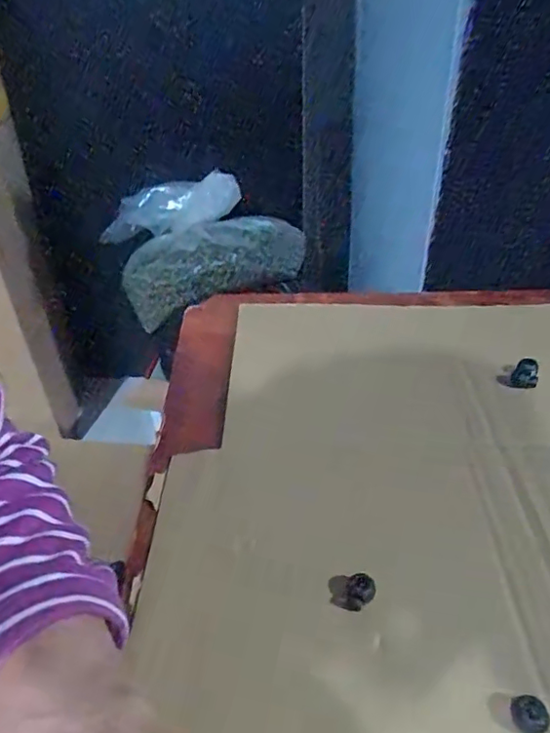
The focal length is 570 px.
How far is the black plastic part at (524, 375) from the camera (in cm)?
46.0
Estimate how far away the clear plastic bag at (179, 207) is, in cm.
98.7
